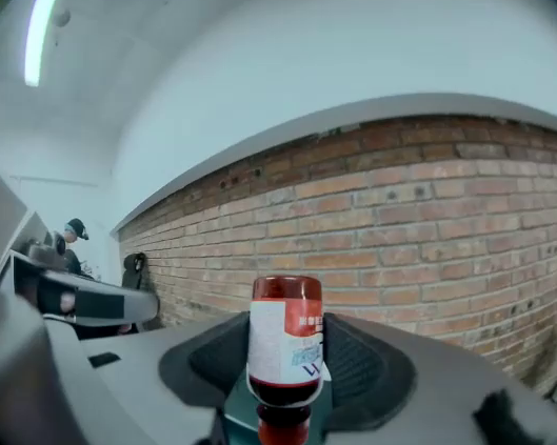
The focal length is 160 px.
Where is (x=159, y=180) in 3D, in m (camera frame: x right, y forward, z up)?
(-0.646, 0.755, 0.238)

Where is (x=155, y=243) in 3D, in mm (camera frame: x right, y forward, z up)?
(-931, 1035, -142)

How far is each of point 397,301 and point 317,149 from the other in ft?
1.80

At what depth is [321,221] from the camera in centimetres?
49.6

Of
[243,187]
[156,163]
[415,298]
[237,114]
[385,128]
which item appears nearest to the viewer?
[415,298]

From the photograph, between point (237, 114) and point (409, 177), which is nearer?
point (409, 177)

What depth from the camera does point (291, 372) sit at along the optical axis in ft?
0.23

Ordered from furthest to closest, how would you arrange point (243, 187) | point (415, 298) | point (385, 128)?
1. point (243, 187)
2. point (385, 128)
3. point (415, 298)

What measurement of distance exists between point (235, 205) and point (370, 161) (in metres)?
0.53

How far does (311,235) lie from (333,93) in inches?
16.74

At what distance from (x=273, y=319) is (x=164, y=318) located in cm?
141.4

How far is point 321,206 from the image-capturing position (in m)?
0.50

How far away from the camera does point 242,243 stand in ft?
2.08

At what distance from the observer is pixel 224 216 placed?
693 mm

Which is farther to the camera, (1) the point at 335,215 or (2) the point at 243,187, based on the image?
(2) the point at 243,187

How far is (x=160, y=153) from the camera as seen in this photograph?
2.582 ft

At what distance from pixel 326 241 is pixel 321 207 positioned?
0.358ft

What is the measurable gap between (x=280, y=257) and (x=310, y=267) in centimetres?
11.2

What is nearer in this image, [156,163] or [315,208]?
[315,208]

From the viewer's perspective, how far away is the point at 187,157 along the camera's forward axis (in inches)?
24.86

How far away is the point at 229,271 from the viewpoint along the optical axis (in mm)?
660

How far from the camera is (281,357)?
7.6 cm

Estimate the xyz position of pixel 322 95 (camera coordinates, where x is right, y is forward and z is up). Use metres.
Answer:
(0.116, 0.371, 0.355)
